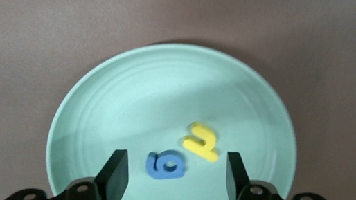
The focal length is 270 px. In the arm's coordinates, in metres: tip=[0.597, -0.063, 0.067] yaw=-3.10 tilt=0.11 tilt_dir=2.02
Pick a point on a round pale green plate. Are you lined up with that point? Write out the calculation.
Round pale green plate: pixel (94, 102)
Where the gripper would land: (178, 127)
Error right in the image ≈ -0.068 m
Error up in the image ≈ 0.026 m
Image right, in the arm's axes = (cos(yaw), sin(yaw)) = (cos(-3.10), sin(-3.10)) = (-0.999, -0.042)
Image up, in the arm's axes = (-sin(yaw), cos(yaw)) = (0.042, -0.999)
Move = error right × image right + error up × image up = -0.068 × (-0.999, -0.042) + 0.026 × (0.042, -0.999) = (0.069, -0.023) m
Goal = tip + move = (0.597, -0.063) + (0.069, -0.023) = (0.666, -0.086) m
Length of the move = √(0.069² + (-0.023)²) = 0.073 m
Lined up (within 0.02 m)? 0.073 ≥ 0.02, so no
